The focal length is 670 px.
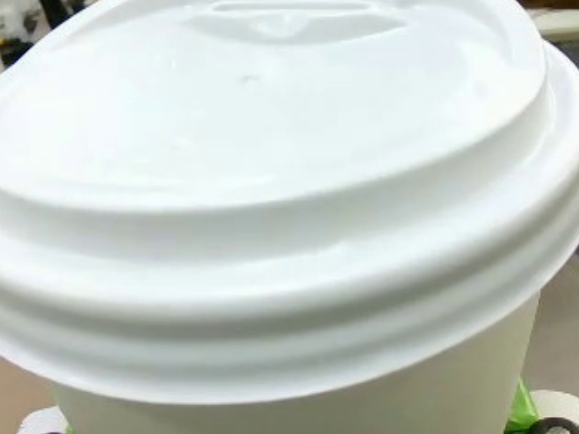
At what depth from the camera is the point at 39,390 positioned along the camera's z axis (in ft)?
2.162

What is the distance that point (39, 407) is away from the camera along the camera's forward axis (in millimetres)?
641

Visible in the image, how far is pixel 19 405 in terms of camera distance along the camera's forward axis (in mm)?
643

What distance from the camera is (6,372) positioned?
0.685 meters

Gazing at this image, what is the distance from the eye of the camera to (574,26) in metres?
1.709
